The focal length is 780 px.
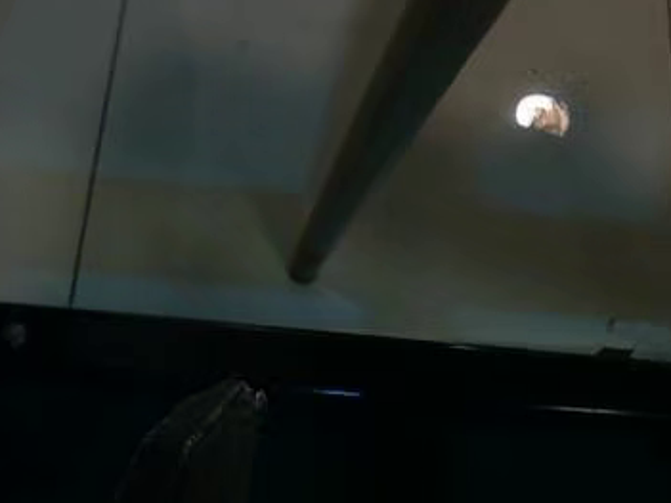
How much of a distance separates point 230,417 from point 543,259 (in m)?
0.733

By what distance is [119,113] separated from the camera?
839 mm

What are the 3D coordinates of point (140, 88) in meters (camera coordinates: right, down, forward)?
(-0.199, -0.168, 0.847)

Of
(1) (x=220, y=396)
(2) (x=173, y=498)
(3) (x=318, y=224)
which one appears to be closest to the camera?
(2) (x=173, y=498)

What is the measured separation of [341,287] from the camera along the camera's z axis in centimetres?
78.3

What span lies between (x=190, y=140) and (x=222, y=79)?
0.077 metres

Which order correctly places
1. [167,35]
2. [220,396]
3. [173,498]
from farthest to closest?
[167,35] → [220,396] → [173,498]

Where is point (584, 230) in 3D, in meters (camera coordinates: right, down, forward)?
(0.262, -0.022, 0.807)

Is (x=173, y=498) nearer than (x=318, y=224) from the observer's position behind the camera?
Yes

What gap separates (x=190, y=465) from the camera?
3.48 inches

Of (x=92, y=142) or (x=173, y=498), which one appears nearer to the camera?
(x=173, y=498)

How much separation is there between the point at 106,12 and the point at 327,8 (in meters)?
0.235

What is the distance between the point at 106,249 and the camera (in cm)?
79.4

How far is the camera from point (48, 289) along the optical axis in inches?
30.60

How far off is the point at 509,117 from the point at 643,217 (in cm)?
17.8

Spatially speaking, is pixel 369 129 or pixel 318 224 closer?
pixel 369 129

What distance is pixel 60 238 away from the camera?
0.797 metres

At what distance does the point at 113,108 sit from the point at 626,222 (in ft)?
1.795

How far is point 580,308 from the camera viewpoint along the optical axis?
78.2cm

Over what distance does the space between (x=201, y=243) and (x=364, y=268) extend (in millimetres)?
163

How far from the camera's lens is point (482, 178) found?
82.1cm

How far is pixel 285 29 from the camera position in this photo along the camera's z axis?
0.867 metres

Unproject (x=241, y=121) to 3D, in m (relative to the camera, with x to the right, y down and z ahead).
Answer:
(-0.095, -0.135, 0.838)
